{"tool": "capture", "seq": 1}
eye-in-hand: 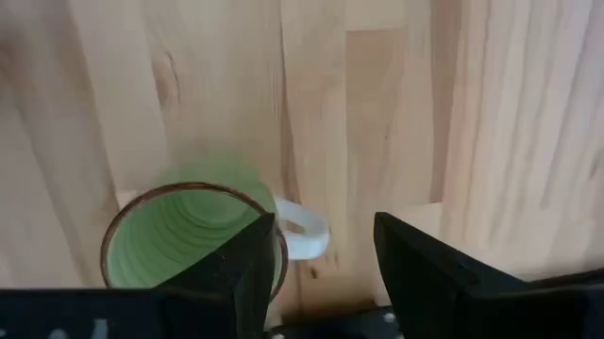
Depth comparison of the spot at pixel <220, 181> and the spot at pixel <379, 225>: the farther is the spot at pixel <220, 181>.
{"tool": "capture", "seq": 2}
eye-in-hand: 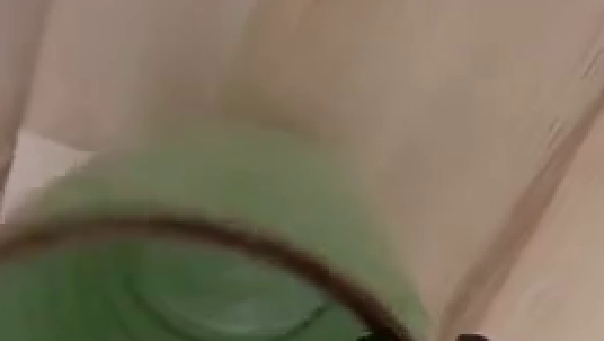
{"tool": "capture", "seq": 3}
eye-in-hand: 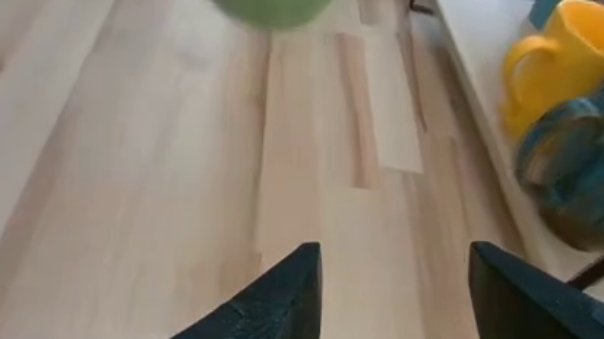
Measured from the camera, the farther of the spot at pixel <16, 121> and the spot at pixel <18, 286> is the spot at pixel <16, 121>.
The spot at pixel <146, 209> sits 31 cm from the camera.
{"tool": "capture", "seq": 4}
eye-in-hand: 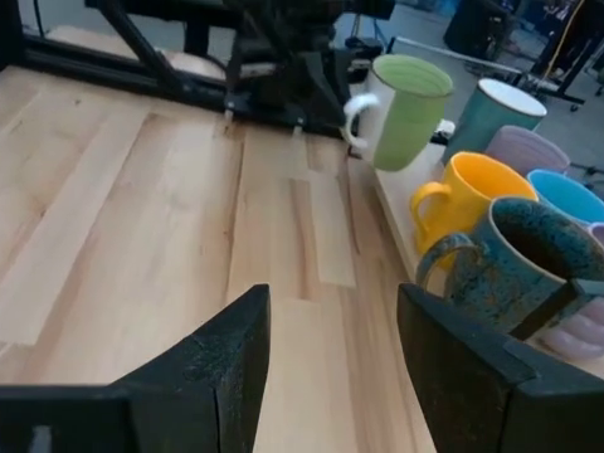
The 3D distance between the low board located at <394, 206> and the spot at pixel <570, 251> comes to 19 cm.
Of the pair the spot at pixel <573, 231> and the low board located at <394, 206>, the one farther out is the low board located at <394, 206>.
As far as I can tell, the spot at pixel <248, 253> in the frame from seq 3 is 31 cm from the camera.
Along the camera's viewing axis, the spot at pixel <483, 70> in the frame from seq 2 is 18 cm out.
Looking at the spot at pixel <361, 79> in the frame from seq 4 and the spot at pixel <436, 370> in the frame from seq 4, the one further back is the spot at pixel <361, 79> in the frame from seq 4.
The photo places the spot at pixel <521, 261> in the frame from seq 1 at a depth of 33 cm.
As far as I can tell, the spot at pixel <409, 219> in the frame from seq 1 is 29 cm from the camera.
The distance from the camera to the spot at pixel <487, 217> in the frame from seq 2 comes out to 20 cm.
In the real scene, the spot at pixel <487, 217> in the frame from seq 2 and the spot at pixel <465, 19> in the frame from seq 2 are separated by 6 cm, point to point.
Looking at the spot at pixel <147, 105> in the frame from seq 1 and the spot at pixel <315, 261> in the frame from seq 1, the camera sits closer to the spot at pixel <147, 105> in the frame from seq 1.
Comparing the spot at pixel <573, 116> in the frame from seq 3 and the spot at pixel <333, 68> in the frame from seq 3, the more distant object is the spot at pixel <333, 68> in the frame from seq 3.
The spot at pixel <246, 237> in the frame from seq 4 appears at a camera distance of 45 cm.
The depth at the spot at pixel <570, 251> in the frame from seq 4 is 34 cm.
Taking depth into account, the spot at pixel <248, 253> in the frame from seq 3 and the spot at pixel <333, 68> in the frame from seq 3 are 22 cm apart.
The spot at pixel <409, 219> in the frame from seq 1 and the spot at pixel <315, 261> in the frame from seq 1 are 10 cm apart.
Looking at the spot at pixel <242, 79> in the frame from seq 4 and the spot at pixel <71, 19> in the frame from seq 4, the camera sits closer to the spot at pixel <242, 79> in the frame from seq 4.
